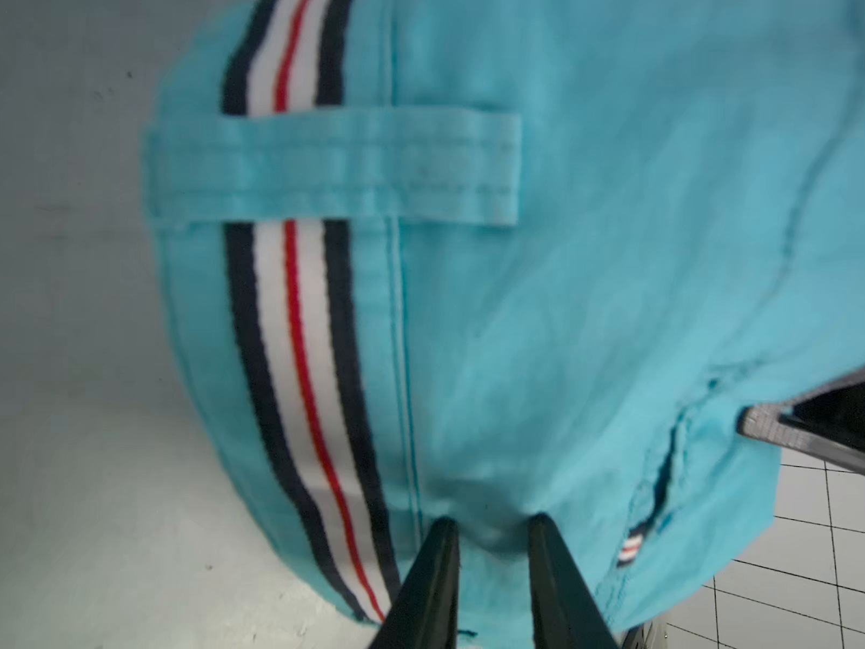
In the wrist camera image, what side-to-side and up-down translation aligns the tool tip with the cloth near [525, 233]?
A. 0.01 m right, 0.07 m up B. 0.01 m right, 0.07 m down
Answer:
A
